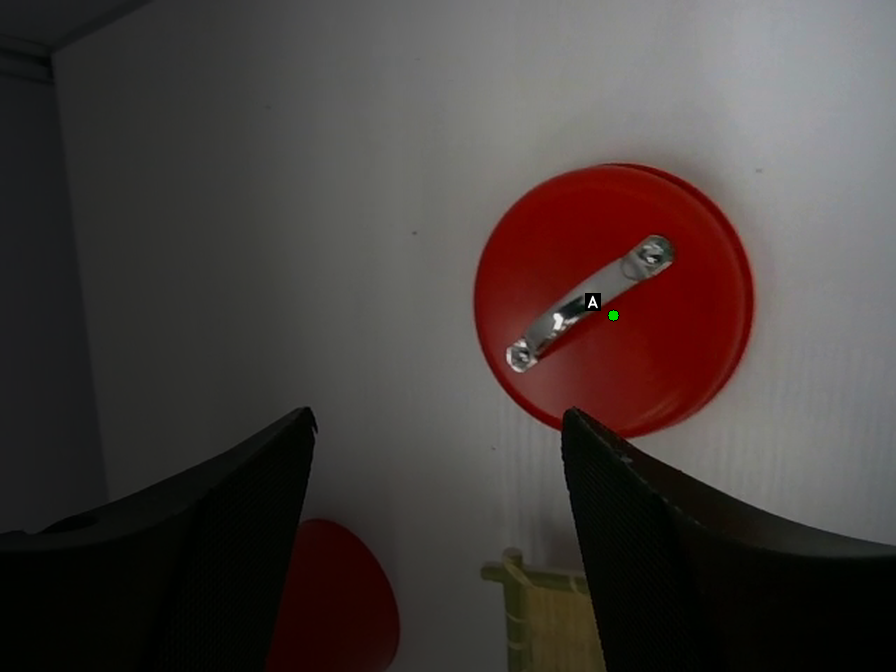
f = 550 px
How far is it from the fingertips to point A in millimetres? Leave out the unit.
86
